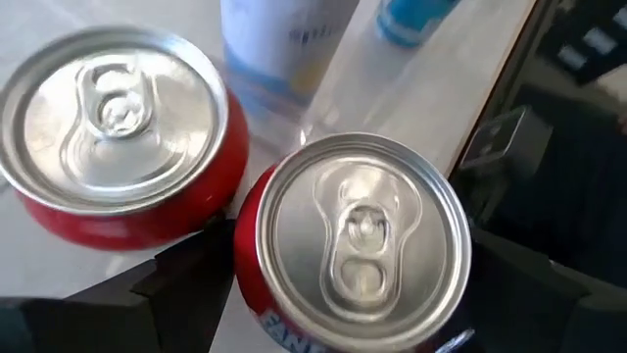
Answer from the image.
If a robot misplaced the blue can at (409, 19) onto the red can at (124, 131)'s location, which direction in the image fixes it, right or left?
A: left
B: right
B

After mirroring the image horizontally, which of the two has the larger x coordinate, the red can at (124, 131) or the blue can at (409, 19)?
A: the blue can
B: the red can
B

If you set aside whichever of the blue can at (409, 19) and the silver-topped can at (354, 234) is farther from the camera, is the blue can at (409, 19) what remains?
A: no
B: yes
A

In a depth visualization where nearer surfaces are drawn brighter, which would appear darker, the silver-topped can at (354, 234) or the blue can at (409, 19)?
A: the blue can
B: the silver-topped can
A

